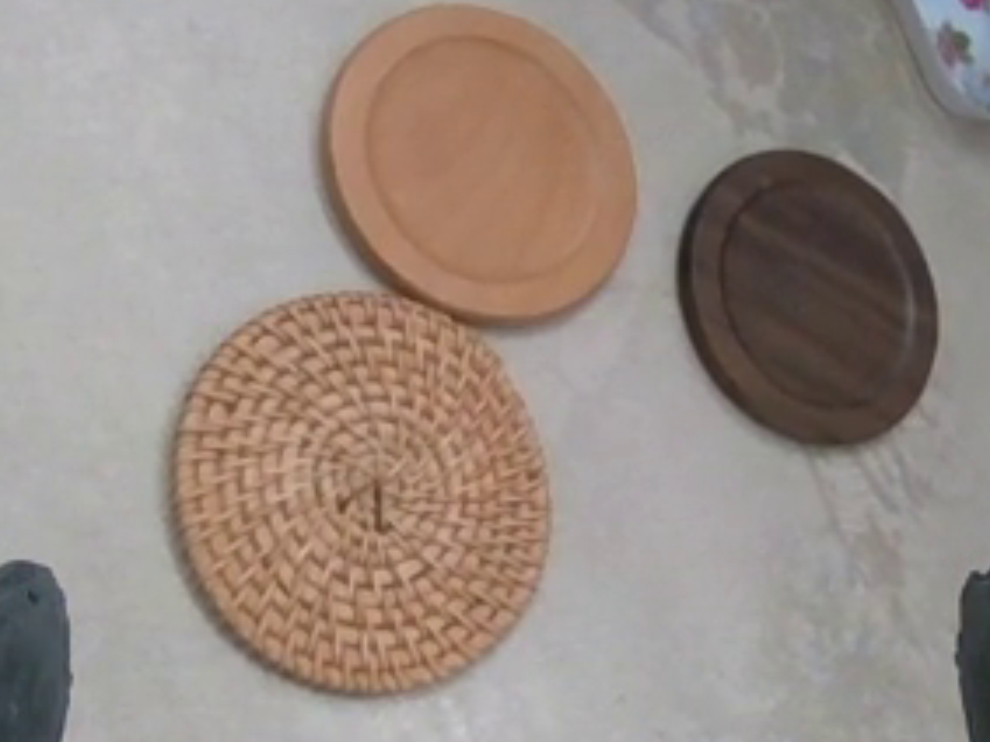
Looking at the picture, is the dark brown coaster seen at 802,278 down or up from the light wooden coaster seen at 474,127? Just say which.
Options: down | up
down
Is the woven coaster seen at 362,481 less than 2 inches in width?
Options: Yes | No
No
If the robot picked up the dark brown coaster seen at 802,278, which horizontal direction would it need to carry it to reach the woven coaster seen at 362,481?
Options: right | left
left
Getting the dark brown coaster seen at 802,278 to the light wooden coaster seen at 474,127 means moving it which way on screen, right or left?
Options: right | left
left
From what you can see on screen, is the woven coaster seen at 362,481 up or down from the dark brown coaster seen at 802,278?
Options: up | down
down
